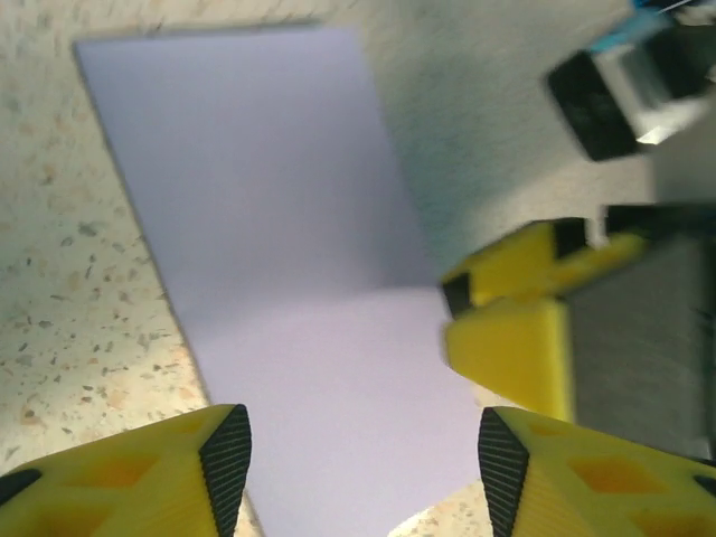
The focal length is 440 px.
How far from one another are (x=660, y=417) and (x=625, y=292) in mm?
35

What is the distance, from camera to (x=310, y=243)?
0.176 m

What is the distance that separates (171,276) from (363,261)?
83 millimetres

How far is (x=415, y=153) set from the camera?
22.2 centimetres

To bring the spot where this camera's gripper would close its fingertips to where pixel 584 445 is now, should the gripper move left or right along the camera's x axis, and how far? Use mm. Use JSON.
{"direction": "right", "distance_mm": 36}

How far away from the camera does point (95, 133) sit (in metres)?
0.126

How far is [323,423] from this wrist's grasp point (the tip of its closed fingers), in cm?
8.9

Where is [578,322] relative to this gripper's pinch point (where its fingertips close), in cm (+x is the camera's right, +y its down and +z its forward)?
(5.5, -2.0, 1.8)

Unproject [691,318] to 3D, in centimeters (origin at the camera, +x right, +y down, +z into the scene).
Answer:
(8.6, 1.3, 11.0)

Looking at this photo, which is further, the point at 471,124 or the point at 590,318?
the point at 471,124

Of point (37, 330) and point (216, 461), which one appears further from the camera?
point (37, 330)

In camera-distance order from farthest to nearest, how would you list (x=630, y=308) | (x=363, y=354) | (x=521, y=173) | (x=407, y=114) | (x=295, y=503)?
(x=521, y=173) > (x=407, y=114) > (x=363, y=354) > (x=295, y=503) > (x=630, y=308)

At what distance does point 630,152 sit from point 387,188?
0.099 meters

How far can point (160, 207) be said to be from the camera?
0.138 m

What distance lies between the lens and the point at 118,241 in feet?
0.425

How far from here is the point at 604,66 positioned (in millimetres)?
142

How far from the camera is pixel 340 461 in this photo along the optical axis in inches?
7.13

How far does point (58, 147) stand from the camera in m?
0.120

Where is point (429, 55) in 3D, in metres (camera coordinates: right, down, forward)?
(0.038, -0.114, 0.233)

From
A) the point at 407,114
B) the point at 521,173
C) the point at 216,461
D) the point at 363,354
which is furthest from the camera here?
the point at 521,173

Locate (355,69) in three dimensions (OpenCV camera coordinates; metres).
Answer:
(-0.001, -0.090, 0.196)

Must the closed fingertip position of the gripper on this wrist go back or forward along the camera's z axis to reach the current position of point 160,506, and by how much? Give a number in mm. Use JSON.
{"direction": "back", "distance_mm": 35}

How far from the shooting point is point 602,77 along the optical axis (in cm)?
14.5

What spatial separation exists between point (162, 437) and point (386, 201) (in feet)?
0.503

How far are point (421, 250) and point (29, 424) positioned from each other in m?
0.168

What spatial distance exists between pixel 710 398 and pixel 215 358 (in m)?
0.145

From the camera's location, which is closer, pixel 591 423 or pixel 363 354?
pixel 591 423
